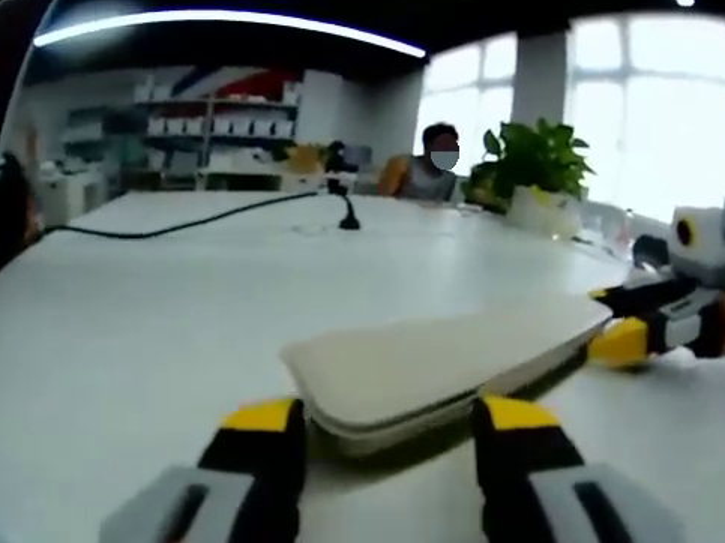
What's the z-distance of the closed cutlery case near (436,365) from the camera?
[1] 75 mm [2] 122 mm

2

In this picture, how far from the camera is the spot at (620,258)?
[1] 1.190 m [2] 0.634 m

2

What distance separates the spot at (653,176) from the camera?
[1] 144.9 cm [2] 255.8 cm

1

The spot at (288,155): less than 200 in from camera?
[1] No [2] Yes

2

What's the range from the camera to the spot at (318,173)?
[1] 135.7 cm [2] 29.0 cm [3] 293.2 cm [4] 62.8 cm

3

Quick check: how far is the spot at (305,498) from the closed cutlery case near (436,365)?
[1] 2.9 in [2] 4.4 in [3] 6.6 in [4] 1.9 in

1

